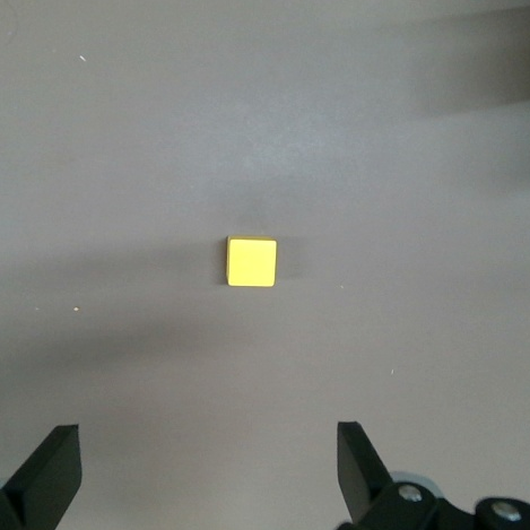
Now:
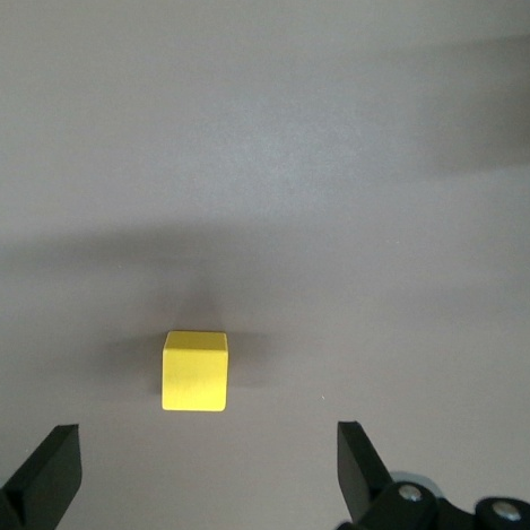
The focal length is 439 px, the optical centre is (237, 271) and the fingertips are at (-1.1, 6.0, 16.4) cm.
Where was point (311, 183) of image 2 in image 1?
[332, 124]
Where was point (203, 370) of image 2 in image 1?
[258, 255]
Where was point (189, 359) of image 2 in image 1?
[247, 245]
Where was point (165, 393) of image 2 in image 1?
[229, 273]
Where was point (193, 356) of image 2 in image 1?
[251, 243]
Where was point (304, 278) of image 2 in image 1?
[329, 196]
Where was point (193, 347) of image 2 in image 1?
[250, 239]
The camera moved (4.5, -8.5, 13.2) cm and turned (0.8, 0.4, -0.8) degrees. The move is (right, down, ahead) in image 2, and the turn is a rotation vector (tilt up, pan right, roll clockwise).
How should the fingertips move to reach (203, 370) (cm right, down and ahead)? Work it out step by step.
Same point in image 1: (258, 255)
Lens distortion: small
Without the rotation = (258, 255) rotated by (-0.8, -0.4, 0.8) degrees = (255, 261)
Shift in y = 261 - 370 = -109 px
Pixels from centre = 261 - 271 = -10 px
Depth = (focal length * move down - pixels from centre * move ahead) / shift = (439 * (-8.5) - (-10) * 13.2) / (-109) = (-3731.5 - (-132)) / (-109) = -3599.5 / (-109) = 33.0 cm
Right of the camera = (x - centre x) * depth / focal length = (203 - 237) * 33.0 / 439 = -2.6 cm
Down from the camera = (y - centre y) * depth / focal length = (370 - 271) * 33.0 / 439 = 7.4 cm
Offset = (right, down, depth) - fingertips = (-2.6, 7.4, 33.0) - (-1.1, 6.0, 16.4) = (-1.5, 1.4, 16.6) cm
Between the fingers? no
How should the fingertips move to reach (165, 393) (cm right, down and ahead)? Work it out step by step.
Same point in image 1: (229, 273)
Lens distortion: small
Without the rotation = (229, 273) rotated by (-0.8, -0.4, 0.8) degrees = (226, 279)
Shift in y = 279 - 393 = -114 px
Pixels from centre = 279 - 271 = 8 px
Depth = (focal length * move down - pixels from centre * move ahead) / shift = (439 * (-8.5) - 8 * 13.2) / (-114) = (-3731.5 - 105.6) / (-114) = -3837.1 / (-114) = 33.7 cm
Right of the camera = (x - centre x) * depth / focal length = (165 - 237) * 33.7 / 439 = -5.5 cm
Down from the camera = (y - centre y) * depth / focal length = (393 - 271) * 33.7 / 439 = 9.4 cm
Offset = (right, down, depth) - fingertips = (-5.5, 9.4, 33.7) - (-1.1, 6.0, 16.4) = (-4.4, 3.4, 17.3) cm
Between the fingers? no
